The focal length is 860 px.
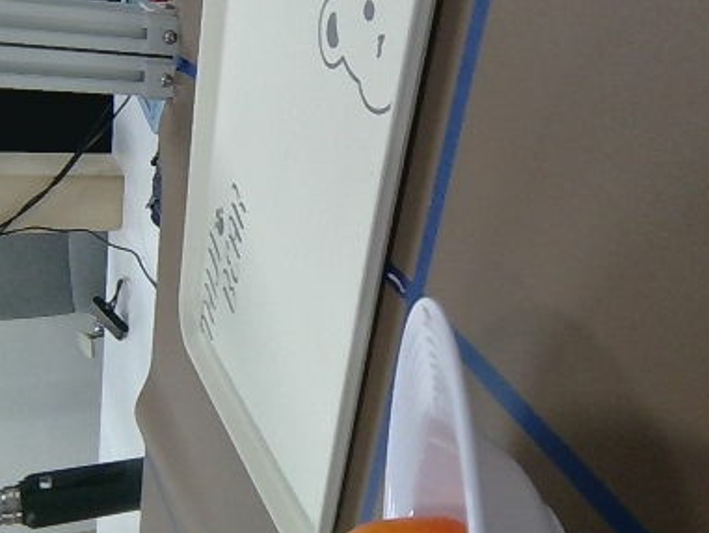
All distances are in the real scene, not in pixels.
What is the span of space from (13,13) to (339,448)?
39.0 cm

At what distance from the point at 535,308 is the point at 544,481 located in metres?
0.060

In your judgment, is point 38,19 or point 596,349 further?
point 38,19

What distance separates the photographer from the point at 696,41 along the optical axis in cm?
22.8

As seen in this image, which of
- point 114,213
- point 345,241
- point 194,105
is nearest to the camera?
point 345,241

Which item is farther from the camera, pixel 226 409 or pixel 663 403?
pixel 226 409

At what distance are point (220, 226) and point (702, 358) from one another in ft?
1.353

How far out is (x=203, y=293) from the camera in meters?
0.640

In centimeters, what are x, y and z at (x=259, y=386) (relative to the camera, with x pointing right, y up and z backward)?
(-5.9, -7.5, -54.3)

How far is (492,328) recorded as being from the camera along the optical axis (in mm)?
319

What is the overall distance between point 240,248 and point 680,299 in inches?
14.33

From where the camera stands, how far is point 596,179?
266mm

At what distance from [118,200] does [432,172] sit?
110.4 cm

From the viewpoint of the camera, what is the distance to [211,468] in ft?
2.144

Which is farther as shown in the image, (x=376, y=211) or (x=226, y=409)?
(x=226, y=409)

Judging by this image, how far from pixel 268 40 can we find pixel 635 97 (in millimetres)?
294

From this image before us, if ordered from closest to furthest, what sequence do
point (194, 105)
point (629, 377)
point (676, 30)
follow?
point (676, 30) → point (629, 377) → point (194, 105)

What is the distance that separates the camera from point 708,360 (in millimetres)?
229

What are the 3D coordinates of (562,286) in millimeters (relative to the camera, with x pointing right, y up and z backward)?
(69, -6, -282)

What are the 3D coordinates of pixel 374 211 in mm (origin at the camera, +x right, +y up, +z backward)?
(9, 23, -367)

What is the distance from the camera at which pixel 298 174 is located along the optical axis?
1.543 feet

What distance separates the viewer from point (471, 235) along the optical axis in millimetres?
329

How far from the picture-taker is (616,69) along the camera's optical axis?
0.838 feet
